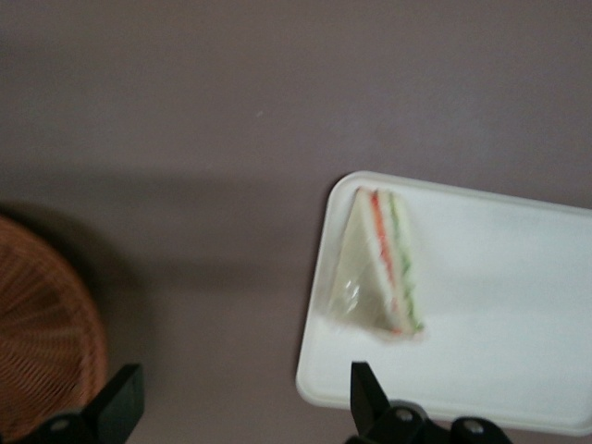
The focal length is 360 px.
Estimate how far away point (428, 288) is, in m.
0.40
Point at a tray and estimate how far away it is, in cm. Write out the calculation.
Pixel: (518, 278)
Edges: (442, 419), (469, 190)
Size in the image = sqrt((469 - 442)^2 + (419 - 190)^2) = 231 px
True size: about 27.0 cm
Depth = focal length * true size / size in the image = 360 * 27.0 / 231 = 42.1 cm
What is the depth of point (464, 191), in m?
0.38
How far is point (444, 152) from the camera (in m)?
0.38
